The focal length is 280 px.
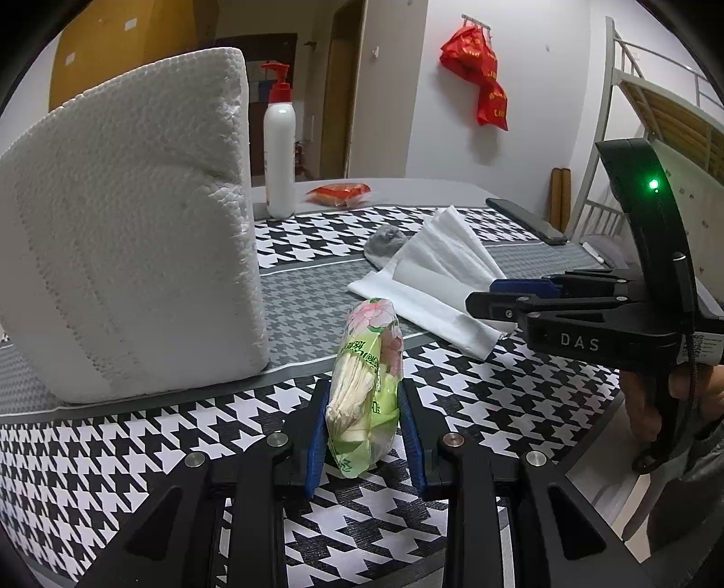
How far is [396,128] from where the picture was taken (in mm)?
1241

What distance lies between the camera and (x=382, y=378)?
4.56 inches

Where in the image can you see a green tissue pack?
(367, 380)

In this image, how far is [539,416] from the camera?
0.145 meters

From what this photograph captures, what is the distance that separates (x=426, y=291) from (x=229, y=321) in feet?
0.501

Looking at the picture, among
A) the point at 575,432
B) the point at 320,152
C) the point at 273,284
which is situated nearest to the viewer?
the point at 575,432

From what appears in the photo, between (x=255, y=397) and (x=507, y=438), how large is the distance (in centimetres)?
14.6

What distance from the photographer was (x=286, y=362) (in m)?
0.164

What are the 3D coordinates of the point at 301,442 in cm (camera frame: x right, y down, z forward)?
(-2.0, 4.0, 8.0)

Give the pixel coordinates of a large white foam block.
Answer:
(131, 235)

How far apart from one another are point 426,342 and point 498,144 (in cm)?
172.2

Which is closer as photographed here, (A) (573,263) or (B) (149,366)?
(B) (149,366)

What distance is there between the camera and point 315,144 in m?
2.587

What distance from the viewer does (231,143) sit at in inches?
2.95

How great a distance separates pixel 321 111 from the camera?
2.217m

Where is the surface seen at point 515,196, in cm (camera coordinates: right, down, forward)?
(107.2, -84.3, 163.9)

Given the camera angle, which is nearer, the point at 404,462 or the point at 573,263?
the point at 404,462

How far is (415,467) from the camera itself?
0.075m

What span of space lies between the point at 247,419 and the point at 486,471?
0.120 meters
